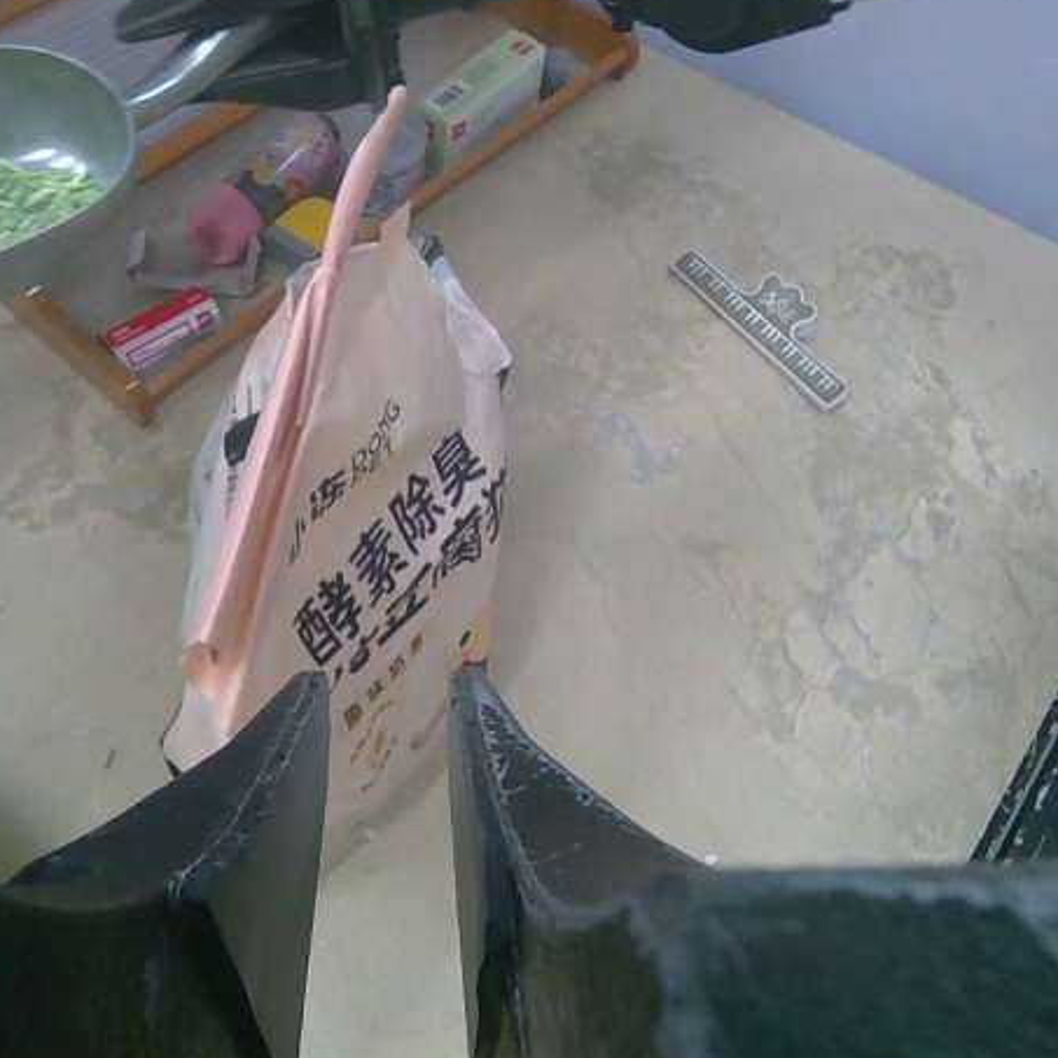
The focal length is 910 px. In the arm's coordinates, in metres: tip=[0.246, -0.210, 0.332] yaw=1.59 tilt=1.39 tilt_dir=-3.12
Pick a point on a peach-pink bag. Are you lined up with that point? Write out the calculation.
Peach-pink bag: at (349, 472)
Spot straight below the gripper: (414, 952)
Gap right in the image ≈ -0.017 m
Gap up in the image ≈ 0.099 m
Image right, in the arm's axes = (cos(yaw), sin(yaw)) = (cos(1.59), sin(1.59)) = (-0.019, 1.000)
Image up, in the arm's axes = (-sin(yaw), cos(yaw)) = (-1.000, -0.019)
Move = gap right · image right + gap up · image up = -0.017 · (-0.019, 1.000) + 0.099 · (-1.000, -0.019) = (-0.099, -0.019) m
New position = tip + move = (0.246, -0.210) + (-0.099, -0.019) = (0.147, -0.229) m
Distance to move = √((-0.099)² + (-0.019)²) = 0.101 m
Lined up (within 0.02 m)? 0.101 ≥ 0.02, so no
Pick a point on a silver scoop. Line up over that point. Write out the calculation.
Silver scoop: at (33, 106)
Spot straight below the gripper: (414, 952)
Gap right in the image ≈ -0.132 m
Gap up in the image ≈ 0.237 m
Image right, in the arm's axes = (cos(yaw), sin(yaw)) = (cos(1.59), sin(1.59)) = (-0.019, 1.000)
Image up, in the arm's axes = (-sin(yaw), cos(yaw)) = (-1.000, -0.019)
Move = gap right · image right + gap up · image up = -0.132 · (-0.019, 1.000) + 0.237 · (-1.000, -0.019) = (-0.234, -0.137) m
New position = tip + move = (0.246, -0.210) + (-0.234, -0.137) = (0.012, -0.347) m
Distance to move = √((-0.234)² + (-0.137)²) = 0.271 m
Already lined up (within 0.02 m)? 0.271 ≥ 0.02, so no
